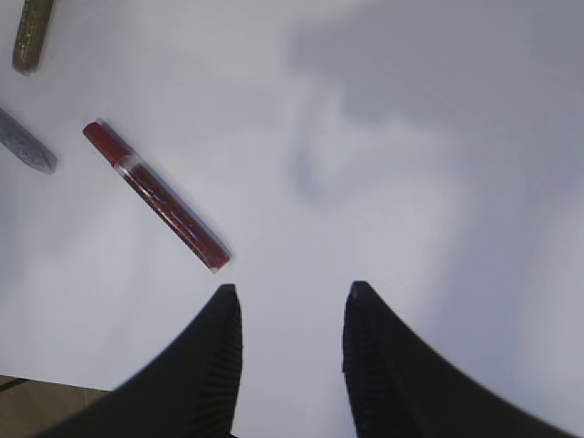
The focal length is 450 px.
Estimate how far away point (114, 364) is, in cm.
34.8
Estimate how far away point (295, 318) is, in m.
0.296
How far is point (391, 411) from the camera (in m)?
0.074
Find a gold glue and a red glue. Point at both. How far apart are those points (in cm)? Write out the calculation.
Gold glue: at (32, 31), depth ≈ 30.2 cm
Red glue: at (157, 195), depth ≈ 29.7 cm
Difference in the image plane ≈ 13.9 cm
Depth difference = 30.2 - 29.7 = 0.5 cm
Straight-line distance = √(difference in the image plane² + depth difference²) = √(13.9² + 0.5²) = 13.9 cm
